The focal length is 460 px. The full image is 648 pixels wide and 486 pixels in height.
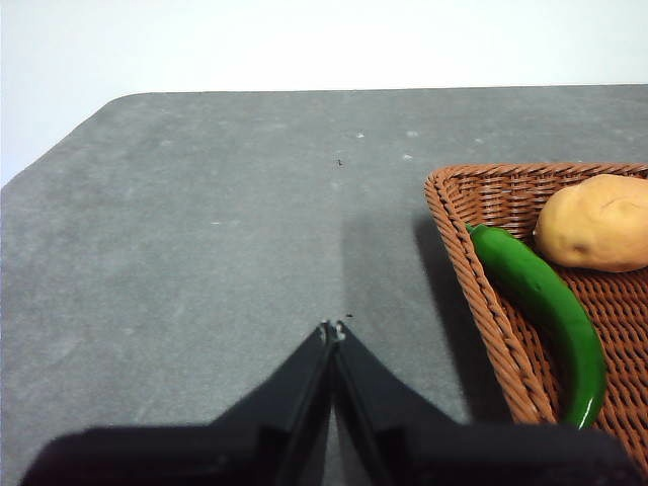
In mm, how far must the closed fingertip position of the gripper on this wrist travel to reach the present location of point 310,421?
43

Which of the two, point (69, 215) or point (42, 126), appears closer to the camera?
point (69, 215)

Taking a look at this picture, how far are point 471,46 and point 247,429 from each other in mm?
725

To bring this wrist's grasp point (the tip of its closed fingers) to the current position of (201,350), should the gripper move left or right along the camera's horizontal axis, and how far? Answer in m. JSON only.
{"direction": "left", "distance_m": 0.079}

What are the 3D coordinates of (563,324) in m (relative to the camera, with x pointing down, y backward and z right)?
(0.043, -0.246, 0.123)

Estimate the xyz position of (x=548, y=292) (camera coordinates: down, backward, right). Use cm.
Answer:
(2.7, -26.1, 12.2)

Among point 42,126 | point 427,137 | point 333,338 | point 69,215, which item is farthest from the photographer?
point 42,126

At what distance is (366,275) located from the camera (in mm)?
337

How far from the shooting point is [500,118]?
60.0 centimetres

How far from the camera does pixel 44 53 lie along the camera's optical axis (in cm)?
66.8

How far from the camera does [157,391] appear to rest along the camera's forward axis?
0.256 metres

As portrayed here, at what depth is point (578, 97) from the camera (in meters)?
0.668

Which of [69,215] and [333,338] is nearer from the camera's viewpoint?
[333,338]

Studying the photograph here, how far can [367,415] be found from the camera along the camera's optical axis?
81 millimetres

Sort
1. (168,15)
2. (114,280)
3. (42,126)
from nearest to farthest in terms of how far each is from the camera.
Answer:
1. (114,280)
2. (168,15)
3. (42,126)

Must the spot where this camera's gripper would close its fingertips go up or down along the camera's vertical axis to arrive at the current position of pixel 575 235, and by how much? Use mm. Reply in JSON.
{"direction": "up", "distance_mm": 32}

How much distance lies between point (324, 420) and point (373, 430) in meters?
0.040

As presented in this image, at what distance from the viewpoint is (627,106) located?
2.071 ft

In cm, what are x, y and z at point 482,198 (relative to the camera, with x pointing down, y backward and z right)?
(-3.4, -35.1, 11.5)

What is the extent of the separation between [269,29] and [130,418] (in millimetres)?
575

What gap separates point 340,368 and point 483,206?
280 mm

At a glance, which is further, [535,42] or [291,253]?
[535,42]

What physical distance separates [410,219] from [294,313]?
149mm

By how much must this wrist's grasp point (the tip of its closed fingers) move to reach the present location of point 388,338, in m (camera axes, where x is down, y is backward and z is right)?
(0.033, -0.154, 0.035)

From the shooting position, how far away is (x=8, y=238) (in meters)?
0.382

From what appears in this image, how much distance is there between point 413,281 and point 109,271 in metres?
0.225

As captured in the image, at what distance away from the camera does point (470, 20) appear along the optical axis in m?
0.655
